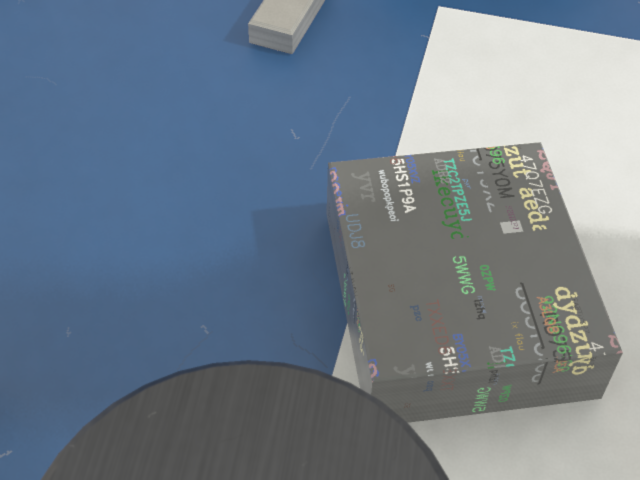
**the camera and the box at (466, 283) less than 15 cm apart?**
Nope

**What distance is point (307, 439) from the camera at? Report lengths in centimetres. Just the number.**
15.3

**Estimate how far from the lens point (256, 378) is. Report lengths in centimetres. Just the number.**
16.0

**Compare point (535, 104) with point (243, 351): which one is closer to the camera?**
point (243, 351)

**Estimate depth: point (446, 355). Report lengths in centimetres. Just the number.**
28.1

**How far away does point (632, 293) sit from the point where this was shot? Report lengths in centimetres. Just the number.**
33.0

